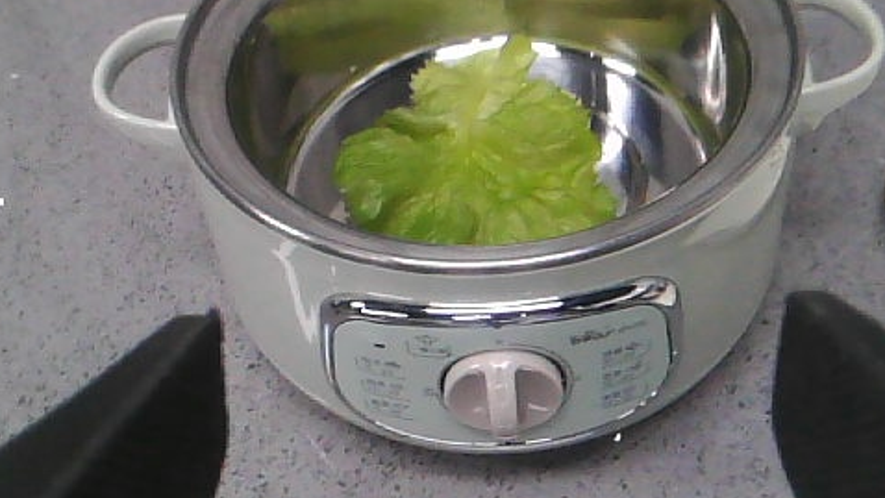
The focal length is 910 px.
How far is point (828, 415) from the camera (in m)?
0.101
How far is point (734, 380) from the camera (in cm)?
38.4
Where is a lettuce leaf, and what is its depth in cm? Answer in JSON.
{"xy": [482, 160], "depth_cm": 39.1}
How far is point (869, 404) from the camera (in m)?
0.092
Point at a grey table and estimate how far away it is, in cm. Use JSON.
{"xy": [36, 210], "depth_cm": 47.9}
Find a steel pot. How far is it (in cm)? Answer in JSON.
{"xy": [500, 367], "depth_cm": 28.2}
